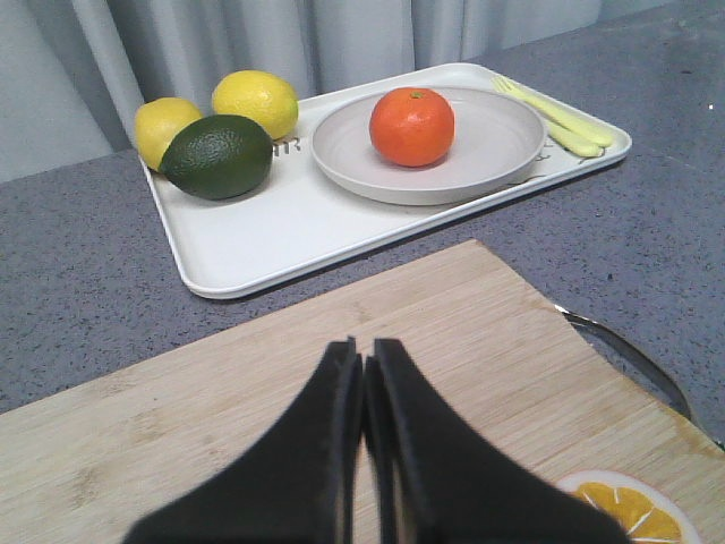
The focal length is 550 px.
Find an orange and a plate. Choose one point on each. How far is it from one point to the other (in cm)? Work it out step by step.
Orange: at (411, 119), depth: about 43.8 cm
Plate: at (500, 141), depth: about 50.7 cm
Gap in the image plane: about 8.6 cm
Depth gap = 50.7 - 43.8 = 6.9 cm
Total distance = sqrt(gap in the image plane^2 + depth gap^2) = sqrt(8.6^2 + 6.9^2) = 11.0 cm
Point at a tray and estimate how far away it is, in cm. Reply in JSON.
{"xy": [240, 246], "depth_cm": 40.6}
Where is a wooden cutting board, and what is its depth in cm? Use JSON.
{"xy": [94, 456], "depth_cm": 25.7}
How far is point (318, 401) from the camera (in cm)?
9.2
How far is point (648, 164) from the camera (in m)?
0.456
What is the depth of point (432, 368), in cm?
28.3
